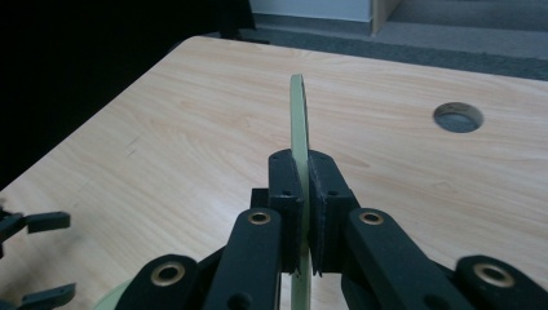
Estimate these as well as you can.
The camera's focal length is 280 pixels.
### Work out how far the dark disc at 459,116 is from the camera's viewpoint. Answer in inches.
13.3in.

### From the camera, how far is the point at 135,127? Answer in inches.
18.3in.

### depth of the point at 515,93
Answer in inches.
12.6in.

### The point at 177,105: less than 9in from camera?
No.

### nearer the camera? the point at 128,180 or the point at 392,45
The point at 128,180.

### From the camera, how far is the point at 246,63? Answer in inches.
19.7in.

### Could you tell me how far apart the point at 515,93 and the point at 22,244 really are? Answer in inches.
24.9in.

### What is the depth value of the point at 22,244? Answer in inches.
14.3in.

